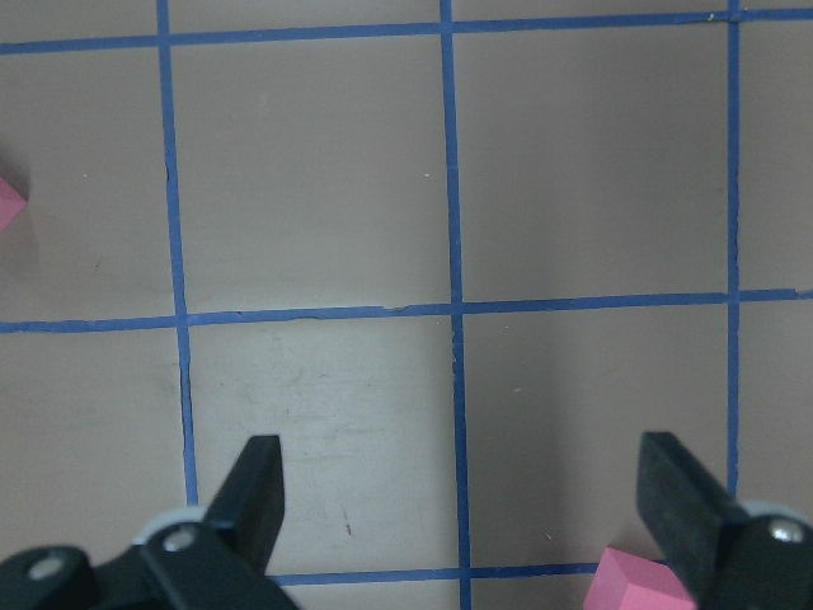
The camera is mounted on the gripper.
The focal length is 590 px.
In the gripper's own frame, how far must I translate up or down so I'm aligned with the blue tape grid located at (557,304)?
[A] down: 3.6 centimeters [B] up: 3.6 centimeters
A
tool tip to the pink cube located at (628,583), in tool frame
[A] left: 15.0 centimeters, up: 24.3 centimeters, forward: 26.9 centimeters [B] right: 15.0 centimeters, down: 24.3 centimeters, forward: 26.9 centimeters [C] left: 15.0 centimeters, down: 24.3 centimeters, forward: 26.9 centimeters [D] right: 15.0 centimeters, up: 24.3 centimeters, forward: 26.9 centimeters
B
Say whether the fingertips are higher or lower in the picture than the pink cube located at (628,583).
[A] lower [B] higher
B
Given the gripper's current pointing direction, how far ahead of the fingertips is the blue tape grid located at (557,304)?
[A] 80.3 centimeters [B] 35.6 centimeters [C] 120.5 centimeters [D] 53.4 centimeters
B
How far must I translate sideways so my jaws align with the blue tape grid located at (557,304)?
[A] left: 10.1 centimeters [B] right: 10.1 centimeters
B
